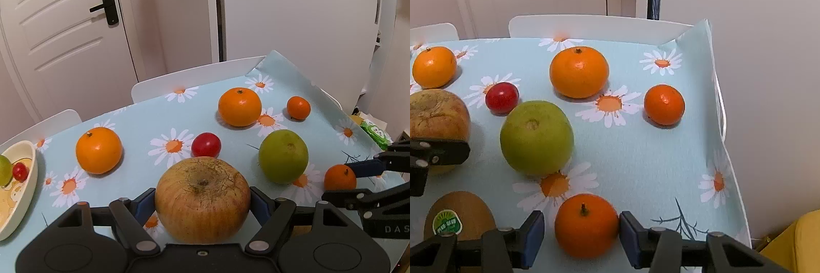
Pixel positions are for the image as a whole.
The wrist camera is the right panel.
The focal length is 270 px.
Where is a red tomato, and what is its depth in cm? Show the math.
Pixel: (502, 98)
Edges: (488, 108), (516, 87)
Size in the image = sqrt((516 - 488)^2 + (108 - 87)^2) = 35 px
True size ≈ 3.3 cm
Depth = focal length * true size / size in the image = 270 * 3.3 / 35 = 25.5 cm
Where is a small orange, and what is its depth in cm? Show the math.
Pixel: (585, 225)
Edges: (584, 259), (588, 193)
Size in the image = sqrt((588 - 584)^2 + (259 - 193)^2) = 66 px
True size ≈ 3.4 cm
Depth = focal length * true size / size in the image = 270 * 3.4 / 66 = 13.9 cm
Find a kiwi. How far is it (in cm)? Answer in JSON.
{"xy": [461, 217], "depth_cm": 14.1}
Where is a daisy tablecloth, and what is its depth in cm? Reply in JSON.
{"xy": [648, 155], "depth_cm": 20.9}
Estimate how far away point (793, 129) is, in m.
0.426
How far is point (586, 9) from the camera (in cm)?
112.3
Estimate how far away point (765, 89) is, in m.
0.388
